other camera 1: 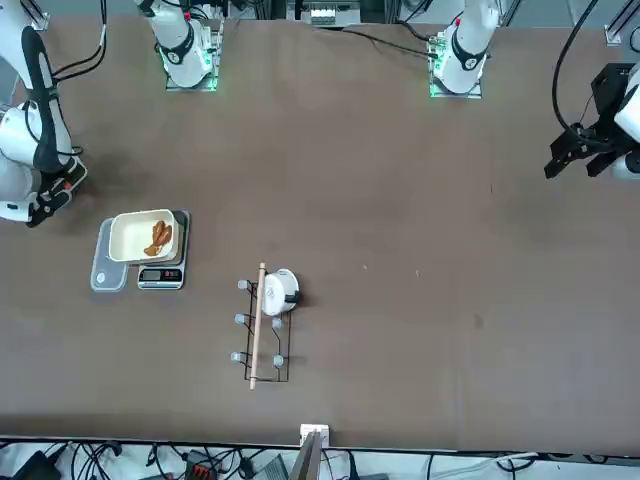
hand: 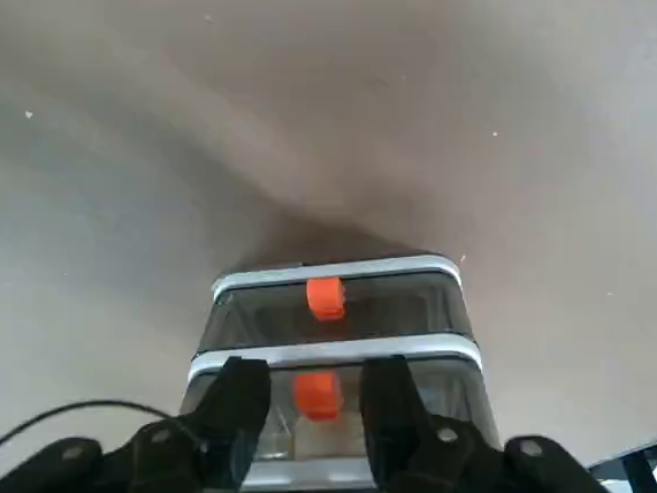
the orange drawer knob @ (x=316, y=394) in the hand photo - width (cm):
1.7
